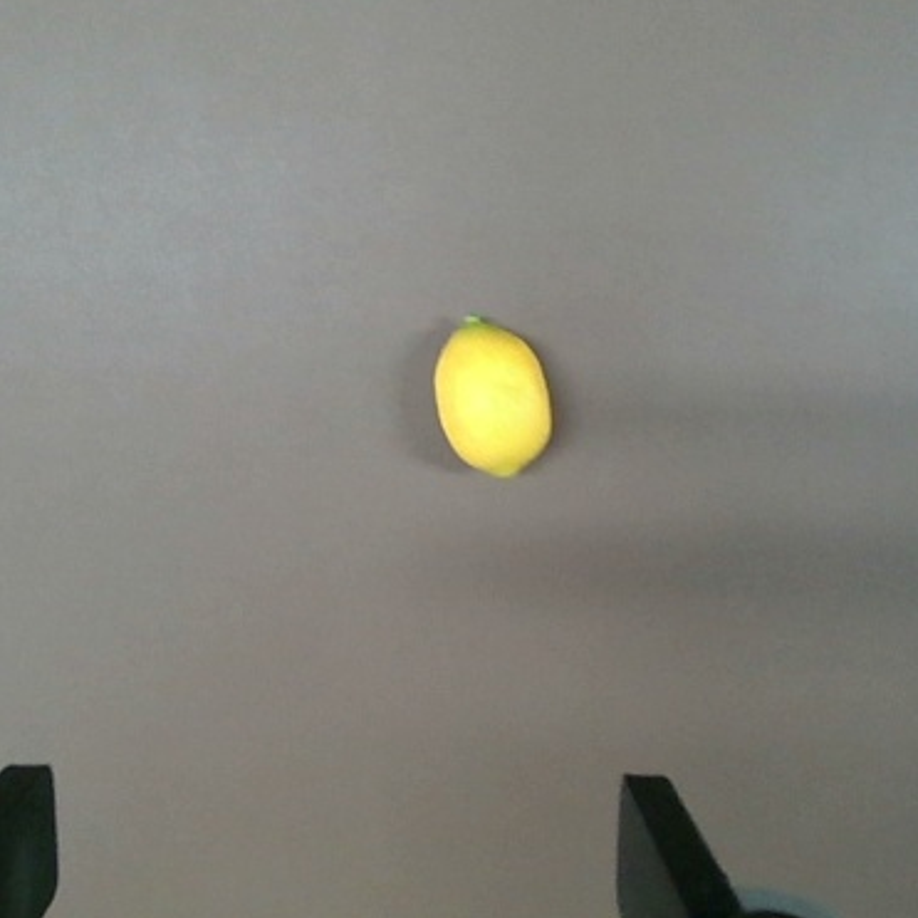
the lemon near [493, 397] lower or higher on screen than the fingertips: Higher.
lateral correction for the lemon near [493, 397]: Right.
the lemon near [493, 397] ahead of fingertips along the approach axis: 37 cm.
